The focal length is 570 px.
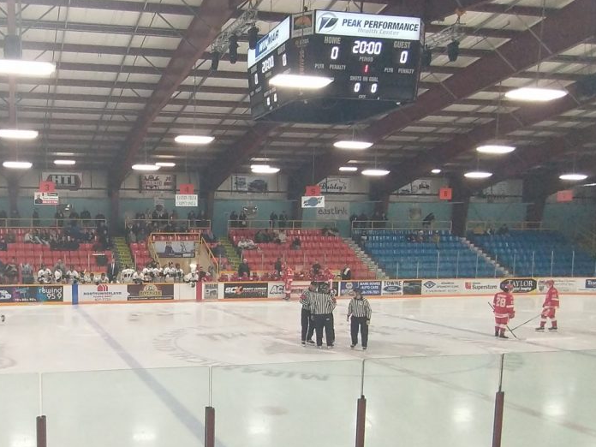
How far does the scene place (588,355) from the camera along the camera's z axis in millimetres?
5677

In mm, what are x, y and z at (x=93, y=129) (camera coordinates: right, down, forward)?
(-8535, -3915, 23862)

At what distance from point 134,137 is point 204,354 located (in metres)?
13.4

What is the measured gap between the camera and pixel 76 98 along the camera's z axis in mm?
19521

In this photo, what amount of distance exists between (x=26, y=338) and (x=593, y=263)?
2767cm

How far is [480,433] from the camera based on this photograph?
18.0 ft

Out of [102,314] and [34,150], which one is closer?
[102,314]

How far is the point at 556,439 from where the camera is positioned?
18.8 feet

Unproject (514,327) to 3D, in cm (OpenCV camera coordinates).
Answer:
(606, 292, 1615)

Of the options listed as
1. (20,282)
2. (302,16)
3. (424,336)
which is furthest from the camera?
(20,282)

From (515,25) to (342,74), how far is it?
8.23m

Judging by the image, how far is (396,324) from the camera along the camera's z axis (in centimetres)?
1654

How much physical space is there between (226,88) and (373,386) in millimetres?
15970

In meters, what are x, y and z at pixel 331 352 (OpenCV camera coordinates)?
(0.71, 2.72, 12.06)

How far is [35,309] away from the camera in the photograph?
61.0ft

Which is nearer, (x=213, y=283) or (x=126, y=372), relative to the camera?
(x=126, y=372)

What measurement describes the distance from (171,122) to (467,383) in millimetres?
19972

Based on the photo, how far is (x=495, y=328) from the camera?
14592 mm

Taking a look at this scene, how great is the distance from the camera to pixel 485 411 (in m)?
5.42

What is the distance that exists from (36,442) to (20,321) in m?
13.0

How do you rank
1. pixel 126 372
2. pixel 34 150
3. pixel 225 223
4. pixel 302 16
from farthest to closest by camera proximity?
pixel 225 223 > pixel 34 150 > pixel 302 16 > pixel 126 372

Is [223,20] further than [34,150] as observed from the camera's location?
No

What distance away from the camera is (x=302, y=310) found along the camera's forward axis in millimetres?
12963
